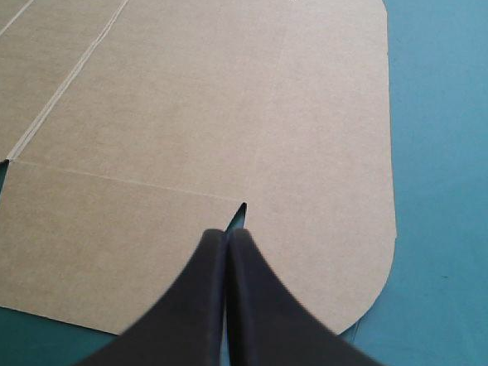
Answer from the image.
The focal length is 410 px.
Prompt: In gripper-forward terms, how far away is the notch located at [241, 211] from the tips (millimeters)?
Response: The notch located at [241, 211]: 146 mm.

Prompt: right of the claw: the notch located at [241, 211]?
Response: yes

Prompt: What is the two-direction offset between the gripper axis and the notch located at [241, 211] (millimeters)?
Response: It's 11 mm right and 66 mm down in the gripper's frame.

